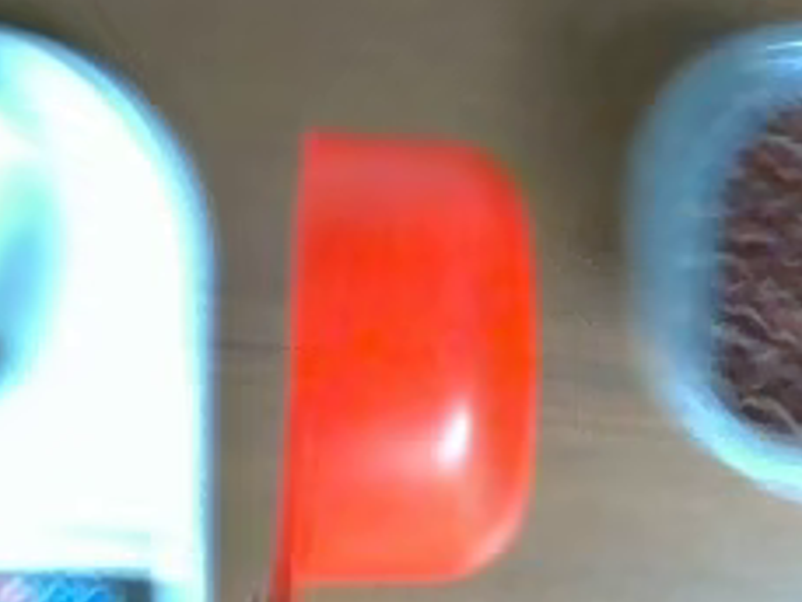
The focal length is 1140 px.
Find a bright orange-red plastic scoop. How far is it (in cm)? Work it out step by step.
Position in the image: (415, 281)
Edge pixels: (398, 583), (426, 143)
Apparent span = √((426 − 398)² + (583 − 143)²) = 441 px
Real span ≈ 5.2 cm
Depth = focal length × real span / apparent span = 1140 × 5.2 / 441 = 13.4 cm
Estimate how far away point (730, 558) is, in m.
0.358
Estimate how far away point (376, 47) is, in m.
0.377
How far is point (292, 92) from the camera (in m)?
0.381
